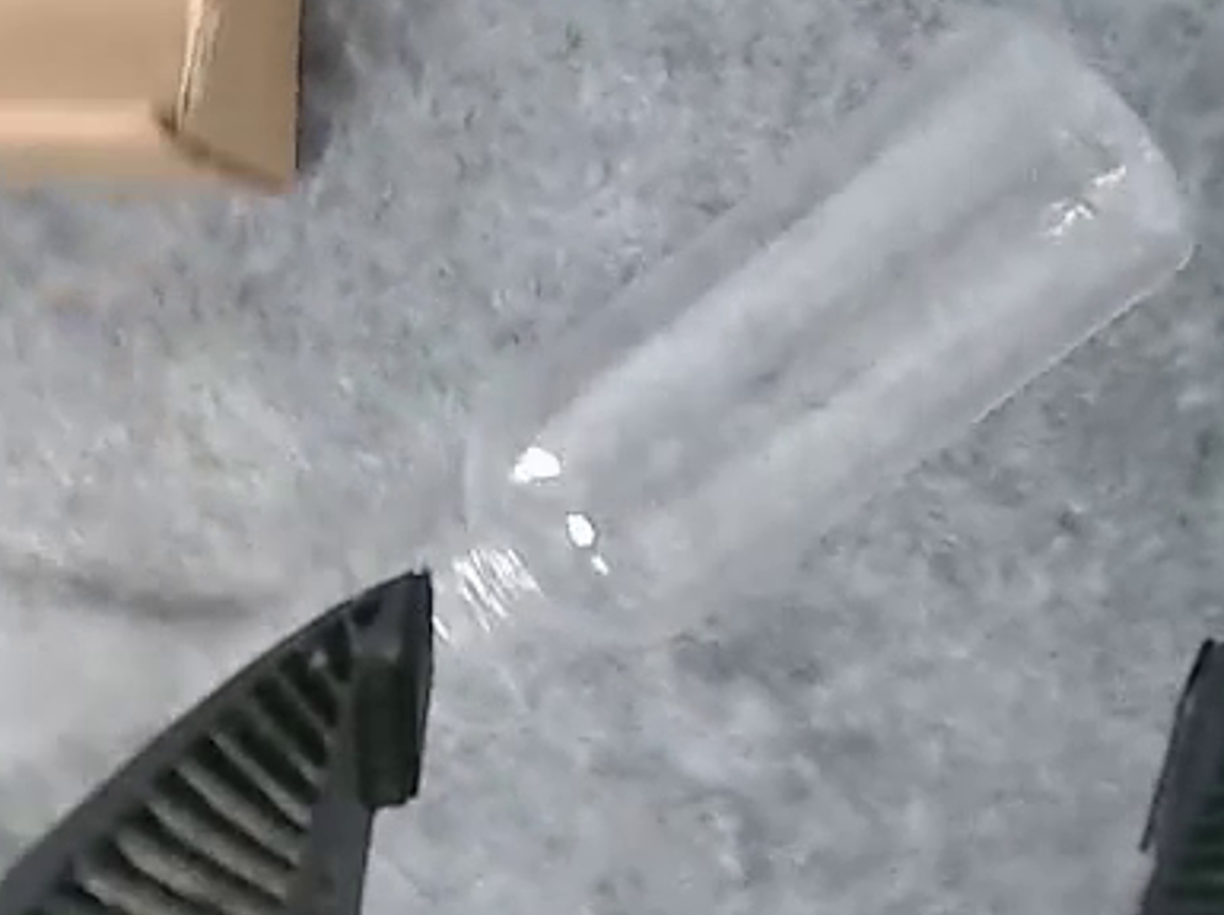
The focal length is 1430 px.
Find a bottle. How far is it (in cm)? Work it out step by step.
Pixel: (923, 262)
Edge pixels: (691, 250), (871, 491)
Span in the image = √((871 - 691)² + (491 - 250)²) = 301 px
Real span ≈ 4.4 cm
Depth = focal length × real span / span in the image = 1430 × 4.4 / 301 = 20.9 cm
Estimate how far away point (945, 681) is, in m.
0.21
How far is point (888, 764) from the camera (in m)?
0.21
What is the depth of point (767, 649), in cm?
20.9
